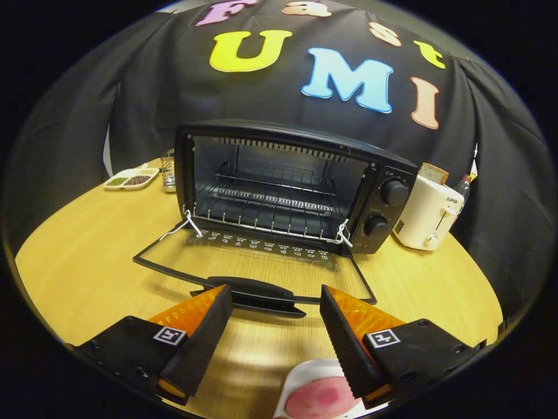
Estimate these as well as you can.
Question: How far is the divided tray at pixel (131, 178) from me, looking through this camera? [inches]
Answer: 15.4 inches.

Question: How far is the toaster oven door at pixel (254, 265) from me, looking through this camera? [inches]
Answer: 9.2 inches.

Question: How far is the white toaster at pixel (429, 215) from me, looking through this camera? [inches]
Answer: 10.9 inches.

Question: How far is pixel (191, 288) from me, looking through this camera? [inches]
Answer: 7.0 inches.

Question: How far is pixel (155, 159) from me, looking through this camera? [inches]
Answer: 26.2 inches.

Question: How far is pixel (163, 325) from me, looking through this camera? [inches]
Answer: 2.7 inches.

